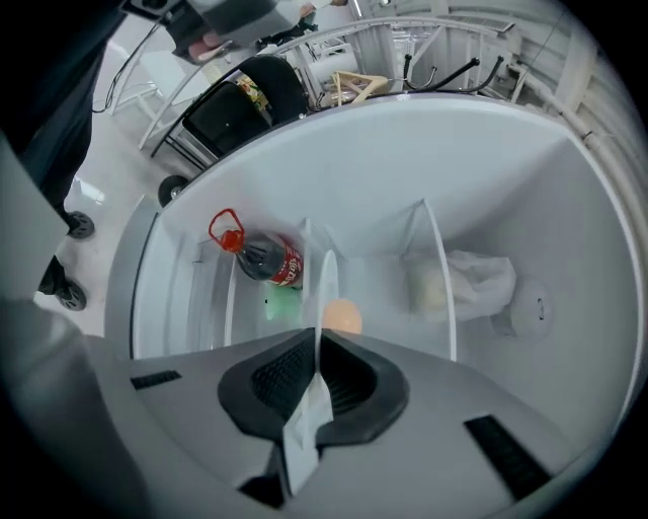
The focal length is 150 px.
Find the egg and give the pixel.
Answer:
(343, 316)

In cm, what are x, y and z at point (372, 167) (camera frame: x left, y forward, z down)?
(-6.0, 17.0, -10.9)

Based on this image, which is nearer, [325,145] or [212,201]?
[325,145]

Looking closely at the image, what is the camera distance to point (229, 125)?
647 mm

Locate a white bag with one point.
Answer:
(466, 282)

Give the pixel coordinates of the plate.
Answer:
(326,289)

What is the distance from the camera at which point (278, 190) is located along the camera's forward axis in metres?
0.207

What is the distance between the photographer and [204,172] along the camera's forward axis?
0.191 m

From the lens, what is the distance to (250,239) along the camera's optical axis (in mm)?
268

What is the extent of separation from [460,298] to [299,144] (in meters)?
0.369

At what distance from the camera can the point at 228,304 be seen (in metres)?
0.269

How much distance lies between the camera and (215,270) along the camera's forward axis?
28.8cm

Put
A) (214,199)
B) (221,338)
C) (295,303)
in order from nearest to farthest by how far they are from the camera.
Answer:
(214,199)
(221,338)
(295,303)

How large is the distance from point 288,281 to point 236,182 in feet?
0.761

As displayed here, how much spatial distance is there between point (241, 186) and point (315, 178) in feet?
0.352

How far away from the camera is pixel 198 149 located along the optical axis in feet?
2.592

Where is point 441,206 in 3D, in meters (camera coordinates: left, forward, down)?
(-0.210, 0.225, -0.087)

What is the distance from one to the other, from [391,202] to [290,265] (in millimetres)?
231

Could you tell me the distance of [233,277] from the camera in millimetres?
287

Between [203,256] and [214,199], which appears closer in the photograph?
[214,199]
